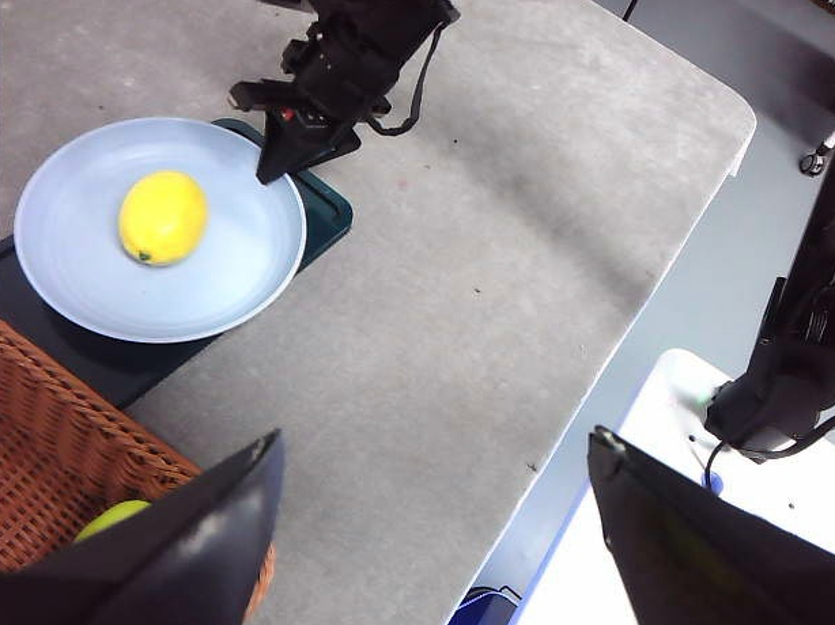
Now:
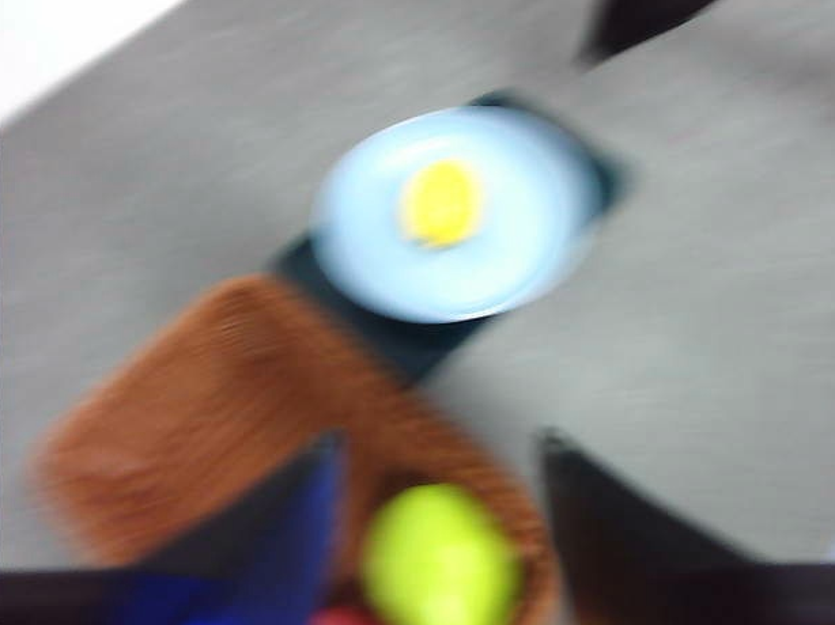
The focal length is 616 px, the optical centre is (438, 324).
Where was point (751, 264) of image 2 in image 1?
[438, 292]
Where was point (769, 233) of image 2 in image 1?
[451, 267]
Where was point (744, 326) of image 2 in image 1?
[432, 344]
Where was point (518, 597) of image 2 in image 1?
hidden
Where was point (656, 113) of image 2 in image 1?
[363, 158]
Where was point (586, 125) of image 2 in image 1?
hidden
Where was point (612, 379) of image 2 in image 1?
[322, 392]
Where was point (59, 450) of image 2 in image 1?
out of view
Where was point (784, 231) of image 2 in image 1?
[463, 266]
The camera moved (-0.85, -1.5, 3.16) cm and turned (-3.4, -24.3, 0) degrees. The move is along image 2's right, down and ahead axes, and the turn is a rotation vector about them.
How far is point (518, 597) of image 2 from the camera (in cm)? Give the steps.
Match in image 1: hidden, so can't triangulate
Depth ≈ 32.3 cm
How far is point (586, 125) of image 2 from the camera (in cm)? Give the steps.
Match in image 1: hidden, so can't triangulate
Depth ≈ 53.5 cm
